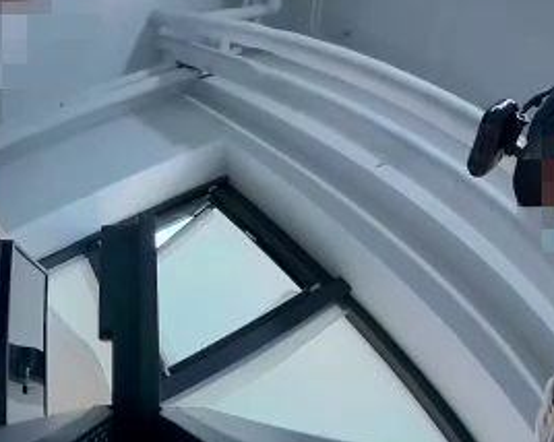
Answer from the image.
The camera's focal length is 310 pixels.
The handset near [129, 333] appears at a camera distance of nine centimetres.
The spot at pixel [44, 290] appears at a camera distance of seventeen centimetres.
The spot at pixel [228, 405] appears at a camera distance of one hundred eight centimetres.
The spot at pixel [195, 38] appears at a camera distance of one hundred ninety-four centimetres.
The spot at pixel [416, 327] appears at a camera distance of one hundred twenty-one centimetres.
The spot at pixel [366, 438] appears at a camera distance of one hundred nine centimetres.
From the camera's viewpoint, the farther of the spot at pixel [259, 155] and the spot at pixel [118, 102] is the spot at pixel [118, 102].
